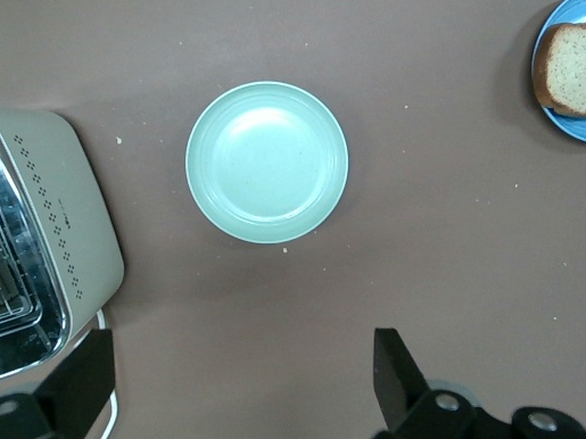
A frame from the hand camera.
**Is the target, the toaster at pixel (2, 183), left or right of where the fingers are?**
left

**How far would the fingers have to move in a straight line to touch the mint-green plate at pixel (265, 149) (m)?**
0.401 metres

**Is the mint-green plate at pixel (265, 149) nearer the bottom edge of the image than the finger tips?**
no

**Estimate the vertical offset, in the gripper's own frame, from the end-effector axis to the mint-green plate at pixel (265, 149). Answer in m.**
0.055 metres up

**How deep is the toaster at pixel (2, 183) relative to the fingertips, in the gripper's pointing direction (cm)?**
21.8 centimetres

